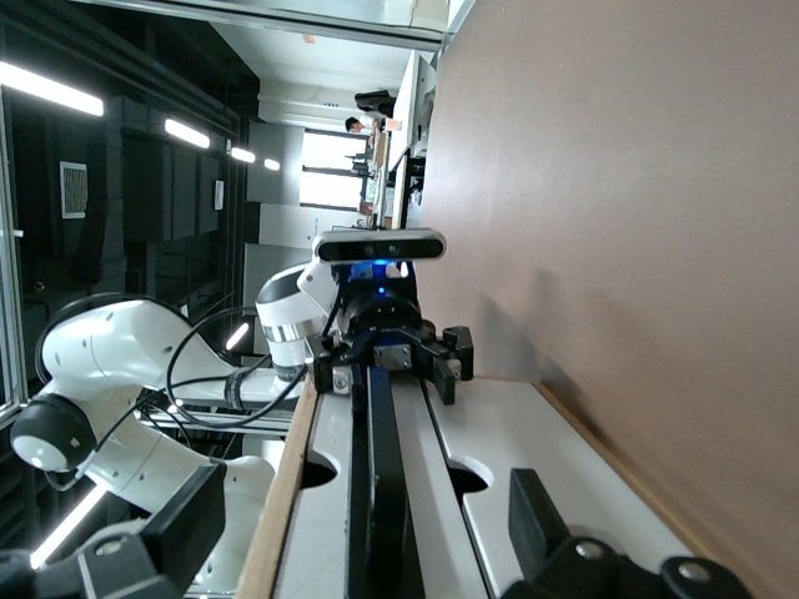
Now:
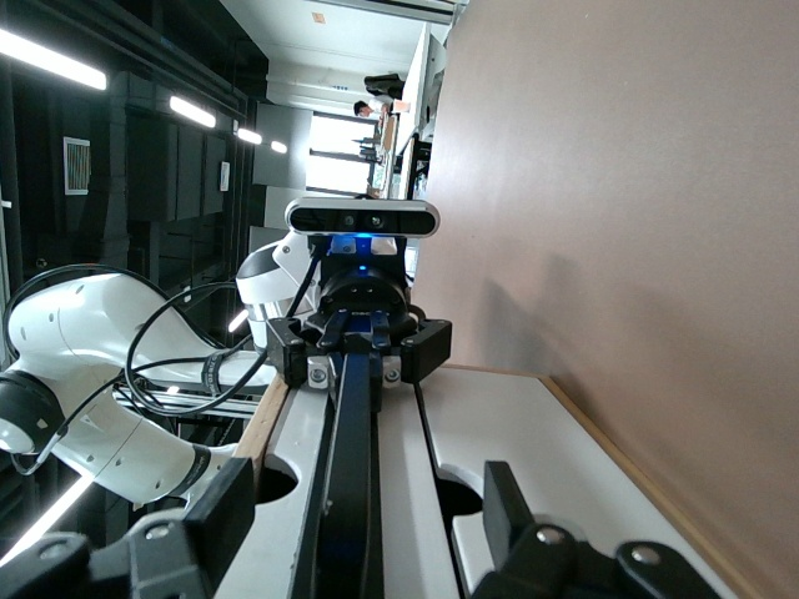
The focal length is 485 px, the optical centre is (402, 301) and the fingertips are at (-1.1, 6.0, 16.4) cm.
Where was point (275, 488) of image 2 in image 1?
[316, 478]
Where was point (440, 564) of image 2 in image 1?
[456, 526]
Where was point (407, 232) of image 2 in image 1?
[419, 257]
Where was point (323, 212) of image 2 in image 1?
[346, 245]
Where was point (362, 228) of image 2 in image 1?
[380, 256]
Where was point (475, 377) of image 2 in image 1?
[476, 383]
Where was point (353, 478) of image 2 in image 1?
[391, 461]
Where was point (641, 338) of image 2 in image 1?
[615, 346]
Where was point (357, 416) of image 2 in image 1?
[386, 416]
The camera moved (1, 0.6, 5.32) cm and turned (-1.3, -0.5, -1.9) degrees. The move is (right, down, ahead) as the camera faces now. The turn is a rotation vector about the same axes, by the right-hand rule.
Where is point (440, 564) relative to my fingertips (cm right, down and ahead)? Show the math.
Same point in image 1: (456, 526)
Lens distortion: small
Without the rotation = (456, 526) rotated by (1.3, 0.5, 1.9) degrees = (452, 515)
Parallax in y = 515 − 564 = -49 px
Pixels from centre = 515 − 301 = 214 px
Depth = (focal length × move down − pixels from centre × move ahead) ÷ parallax = (485 × 0.6 − 214 × 5.32) ÷ (-49) = (291 − 1138.48) ÷ (-49) = -847.48 ÷ (-49) = 17.3 cm
Right of the camera = (x − centre x) × depth ÷ focal length = (440 − 402) × 17.3 ÷ 485 = 1.4 cm
Down from the camera = (y − centre y) × depth ÷ focal length = (564 − 301) × 17.3 ÷ 485 = 9.4 cm
From the fingertips = (right, down, depth) − fingertips = (1.4, 9.4, 17.3) − (-1.1, 6.0, 16.4) = (2.5, 3.4, 0.9) cm
Is that point where the fingertips would close? no
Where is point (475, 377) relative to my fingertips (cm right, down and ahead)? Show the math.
Same point in image 1: (476, 383)
Lens distortion: small
Without the rotation = (476, 383) rotated by (1.3, 0.5, 1.9) degrees = (477, 374)
Parallax in y = 374 − 377 = -3 px, too small to triangulate
Depth by eye ≈ 36.1 cm
Right of the camera = (x − centre x) × depth ÷ focal length = (475 − 402) × 36.1 ÷ 485 = 5.4 cm
Down from the camera = (y − centre y) × depth ÷ focal length = (377 − 301) × 36.1 ÷ 485 = 5.7 cm
From the fingertips = (right, down, depth) − fingertips = (5.4, 5.7, 36.1) − (-1.1, 6.0, 16.4) = (6.5, -0.3, 19.7) cm
Is that point where the fingertips would close? no
